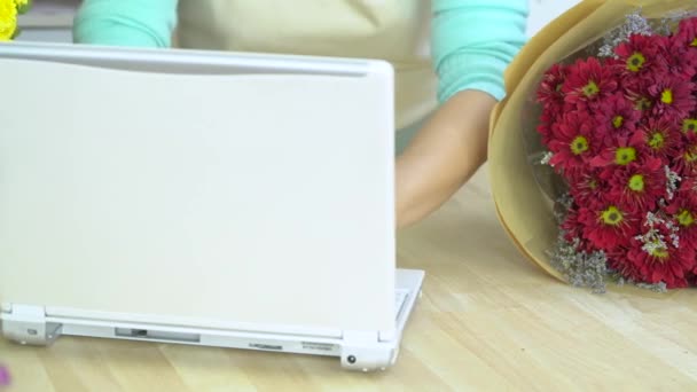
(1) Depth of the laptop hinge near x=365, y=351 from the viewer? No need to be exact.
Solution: Approximately 4 ft.
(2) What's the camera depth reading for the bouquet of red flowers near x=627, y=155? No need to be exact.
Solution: Approximately 4 ft.
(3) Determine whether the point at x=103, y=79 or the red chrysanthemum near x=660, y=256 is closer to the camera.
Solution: The point at x=103, y=79.
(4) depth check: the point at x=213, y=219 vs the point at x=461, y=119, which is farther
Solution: The point at x=461, y=119.
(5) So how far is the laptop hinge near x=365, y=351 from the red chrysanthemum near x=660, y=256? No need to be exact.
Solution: Approximately 1 ft.
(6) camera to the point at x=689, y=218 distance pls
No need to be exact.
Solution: Approximately 5 ft.
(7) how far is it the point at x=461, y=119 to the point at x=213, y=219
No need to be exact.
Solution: Approximately 1 ft.
